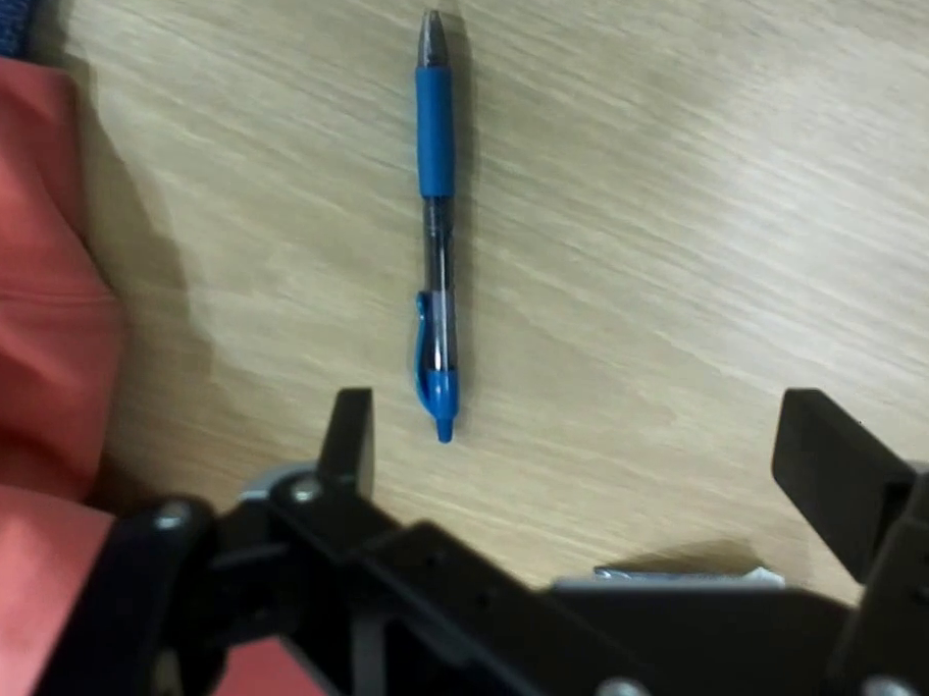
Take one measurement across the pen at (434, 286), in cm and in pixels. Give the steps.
True span ≈ 14.0 cm
Edges: (429, 10), (438, 437)
Span in pixels = √((438 - 429)² + (437 - 10)²) = 427 px
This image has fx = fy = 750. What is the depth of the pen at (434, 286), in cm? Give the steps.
Depth = focal length × true span / span in pixels = 750 × 14.0 / 427 = 24.6 cm
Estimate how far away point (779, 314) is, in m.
0.252
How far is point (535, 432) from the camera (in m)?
0.272
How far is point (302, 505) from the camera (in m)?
0.111
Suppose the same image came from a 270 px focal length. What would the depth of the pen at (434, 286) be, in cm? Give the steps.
Depth = focal length × true span / span in pixels = 270 × 14.0 / 427 = 8.9 cm
